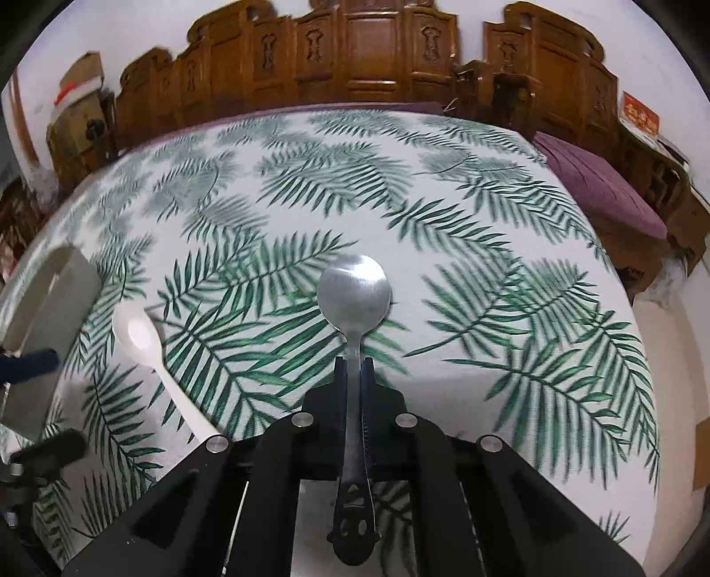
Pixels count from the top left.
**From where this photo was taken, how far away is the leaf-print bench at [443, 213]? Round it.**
23 cm

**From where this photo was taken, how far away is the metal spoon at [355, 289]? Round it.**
17 cm

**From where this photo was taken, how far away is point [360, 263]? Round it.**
18 cm

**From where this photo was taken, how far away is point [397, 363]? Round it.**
14 cm

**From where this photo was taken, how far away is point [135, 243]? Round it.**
24 cm

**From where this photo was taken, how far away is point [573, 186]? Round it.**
47 cm

